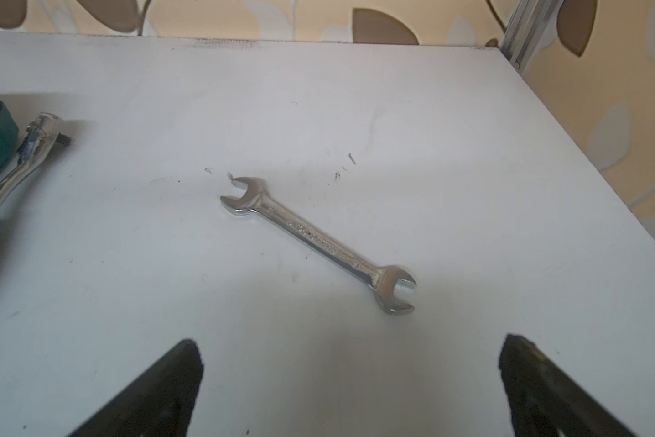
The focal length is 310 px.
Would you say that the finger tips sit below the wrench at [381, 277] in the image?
yes

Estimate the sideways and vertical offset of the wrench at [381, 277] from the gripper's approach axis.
right: 23 mm, down: 42 mm

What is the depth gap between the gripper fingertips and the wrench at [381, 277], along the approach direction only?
82 mm

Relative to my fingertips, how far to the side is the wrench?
right: 23 mm

